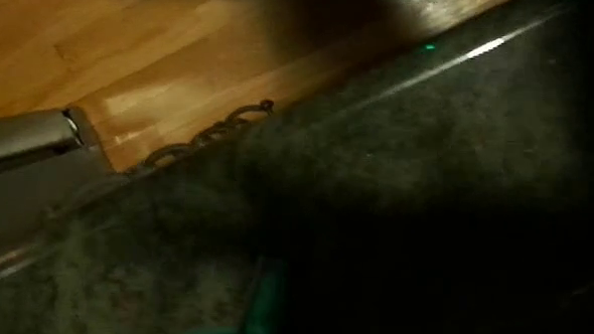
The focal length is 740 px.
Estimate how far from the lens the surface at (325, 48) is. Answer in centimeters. approximately 131.9 centimeters
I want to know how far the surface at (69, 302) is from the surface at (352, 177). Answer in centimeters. approximately 17.9 centimeters
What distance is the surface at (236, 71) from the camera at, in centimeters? approximately 135.0 centimeters
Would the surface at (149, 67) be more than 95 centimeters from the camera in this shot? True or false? true
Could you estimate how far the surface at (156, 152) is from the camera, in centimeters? approximately 139.8 centimeters
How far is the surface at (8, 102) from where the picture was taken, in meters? approximately 1.424 meters
